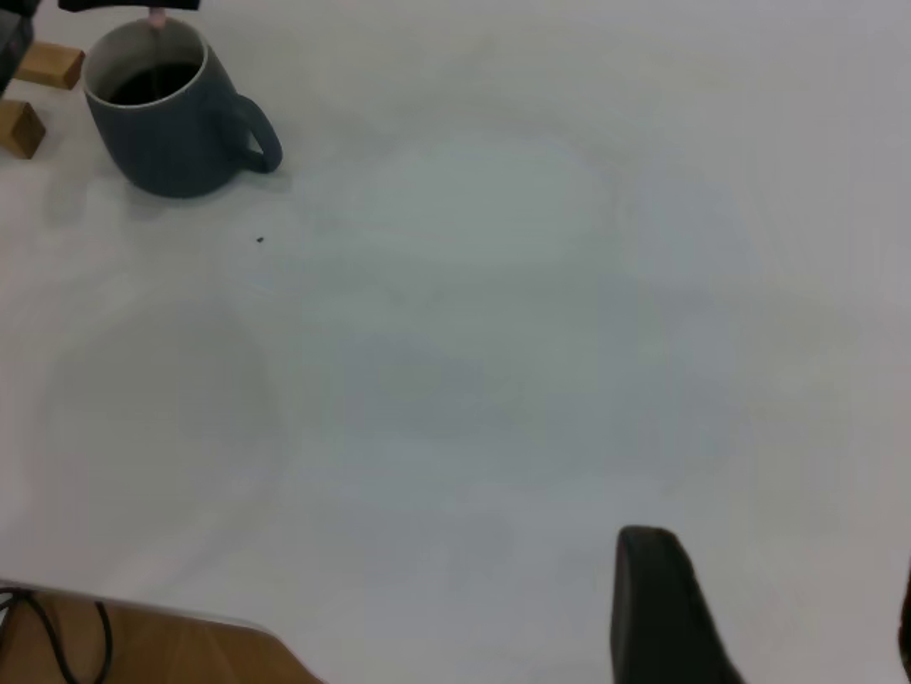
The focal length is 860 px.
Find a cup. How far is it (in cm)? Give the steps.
Position in the image: (172, 120)
Edge pixels: (105, 144), (231, 81)
Size in pixels = √((231 − 105)² + (144 − 81)²) = 141 px
Actual size ≈ 9.6 cm
Depth = focal length × actual size ÷ size in pixels = 860 × 9.6 ÷ 141 = 58.6 cm
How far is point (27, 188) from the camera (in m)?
0.630
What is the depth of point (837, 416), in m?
0.513
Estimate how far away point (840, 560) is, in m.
0.470
